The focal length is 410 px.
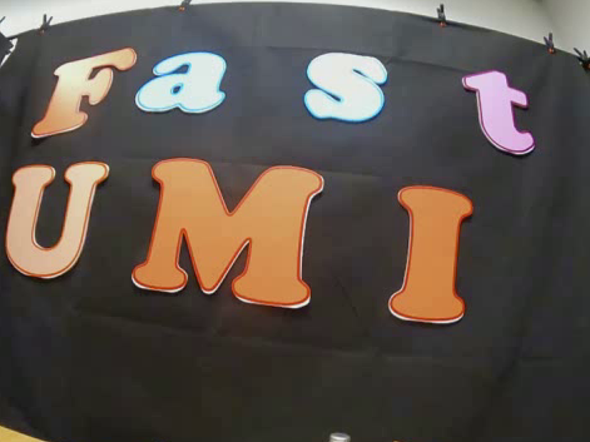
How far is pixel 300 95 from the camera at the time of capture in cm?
96.4

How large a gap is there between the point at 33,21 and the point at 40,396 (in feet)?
5.343

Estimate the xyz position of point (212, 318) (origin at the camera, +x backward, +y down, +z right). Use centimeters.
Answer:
(-79.2, 22.3, -16.7)

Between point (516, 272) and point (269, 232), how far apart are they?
542 millimetres

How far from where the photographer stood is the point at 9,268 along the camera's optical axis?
0.889m

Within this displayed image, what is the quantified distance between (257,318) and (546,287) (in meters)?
0.641

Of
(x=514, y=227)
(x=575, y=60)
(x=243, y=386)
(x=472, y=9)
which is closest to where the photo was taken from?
(x=243, y=386)

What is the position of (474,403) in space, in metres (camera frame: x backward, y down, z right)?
(-0.703, 0.412, 0.374)

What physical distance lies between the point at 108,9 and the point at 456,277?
153.6 cm

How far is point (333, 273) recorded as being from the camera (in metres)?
0.805

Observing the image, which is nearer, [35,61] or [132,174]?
[132,174]

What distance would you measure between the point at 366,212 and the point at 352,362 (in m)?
0.351

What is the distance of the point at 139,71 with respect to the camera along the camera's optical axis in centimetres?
103.6

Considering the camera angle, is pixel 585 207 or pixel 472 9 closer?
pixel 585 207

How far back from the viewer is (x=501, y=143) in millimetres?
916

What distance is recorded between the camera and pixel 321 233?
2.738 feet

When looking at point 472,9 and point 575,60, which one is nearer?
point 575,60

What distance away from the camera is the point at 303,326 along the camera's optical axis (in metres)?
0.773

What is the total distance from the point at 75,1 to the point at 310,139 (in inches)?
51.84

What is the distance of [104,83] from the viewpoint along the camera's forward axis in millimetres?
1036

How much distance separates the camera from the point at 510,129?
930mm

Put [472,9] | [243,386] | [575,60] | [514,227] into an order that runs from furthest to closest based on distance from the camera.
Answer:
[472,9] → [575,60] → [514,227] → [243,386]

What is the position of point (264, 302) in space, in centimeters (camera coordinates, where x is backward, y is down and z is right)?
(-79.1, 18.2, -5.9)
